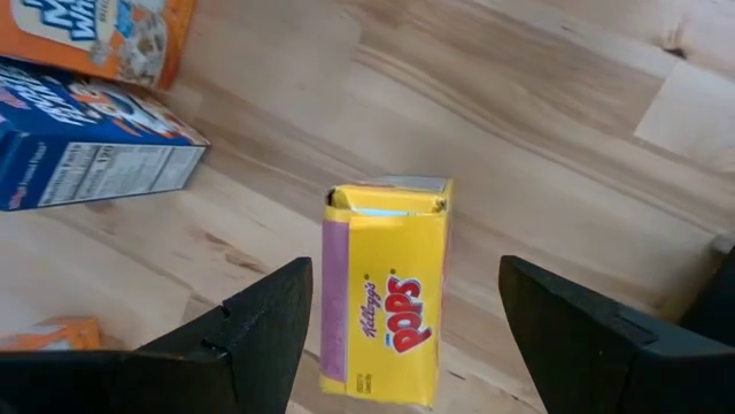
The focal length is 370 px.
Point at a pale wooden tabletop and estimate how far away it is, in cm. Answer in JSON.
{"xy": [518, 104], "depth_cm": 22.0}
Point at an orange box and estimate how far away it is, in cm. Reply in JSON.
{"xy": [115, 33], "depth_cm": 20.5}
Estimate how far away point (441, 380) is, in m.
0.254
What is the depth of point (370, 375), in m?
0.123
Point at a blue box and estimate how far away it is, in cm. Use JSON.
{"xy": [85, 145], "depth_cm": 16.9}
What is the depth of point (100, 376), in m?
0.035
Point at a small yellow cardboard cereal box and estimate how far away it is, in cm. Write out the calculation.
Pixel: (386, 292)
Opposite edges: (322, 283), (441, 293)
Apparent size = √((441 - 322)² + (293 - 283)²) = 119 px
Physical size ≈ 3.9 cm
Depth = focal length · physical size / apparent size = 370 · 3.9 / 119 = 12.1 cm
